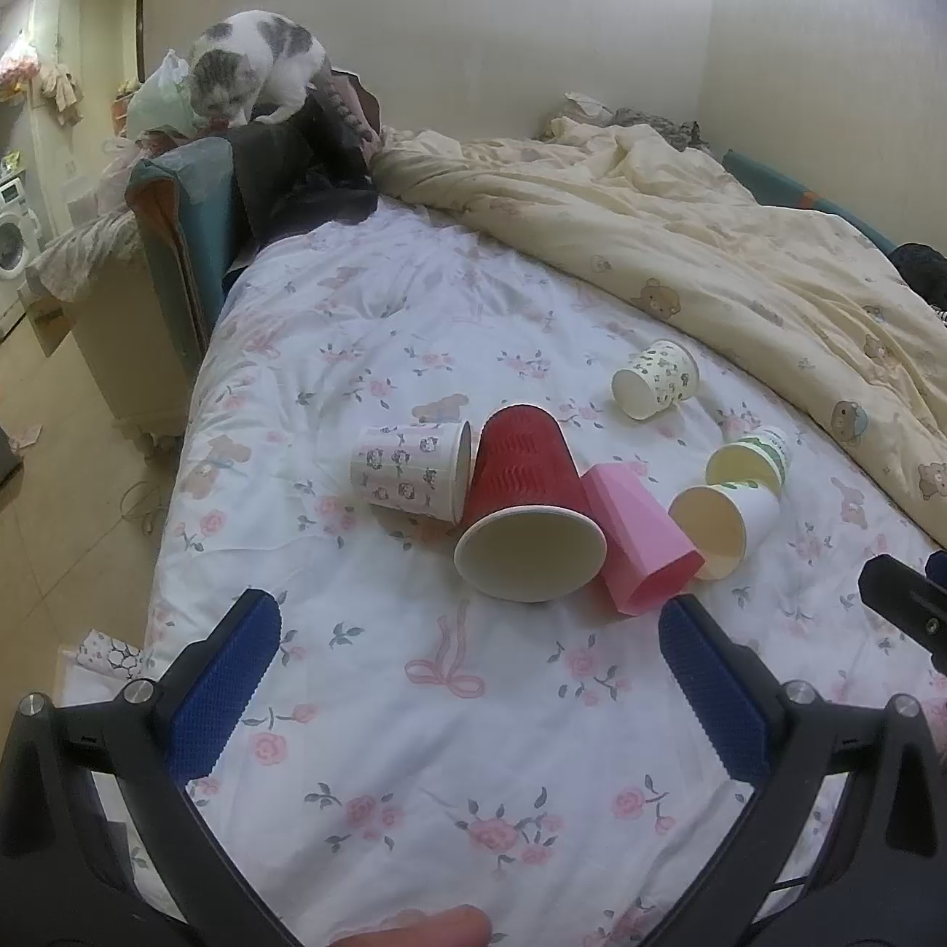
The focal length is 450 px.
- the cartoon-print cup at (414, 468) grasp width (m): 0.077
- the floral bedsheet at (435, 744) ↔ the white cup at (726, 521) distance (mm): 234
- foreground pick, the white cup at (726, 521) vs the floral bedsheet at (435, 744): floral bedsheet
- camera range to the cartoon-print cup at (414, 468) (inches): 11.0
